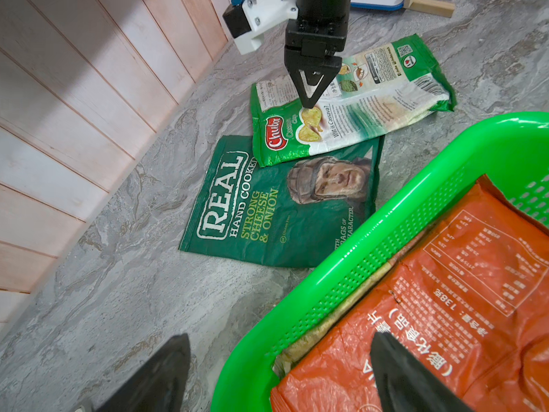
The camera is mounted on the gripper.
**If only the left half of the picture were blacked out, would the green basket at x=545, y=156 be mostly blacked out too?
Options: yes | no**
no

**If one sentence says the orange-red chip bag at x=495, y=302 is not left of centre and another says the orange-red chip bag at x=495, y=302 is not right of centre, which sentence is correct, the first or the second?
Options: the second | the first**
the first

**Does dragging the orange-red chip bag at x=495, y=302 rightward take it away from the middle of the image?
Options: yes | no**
yes

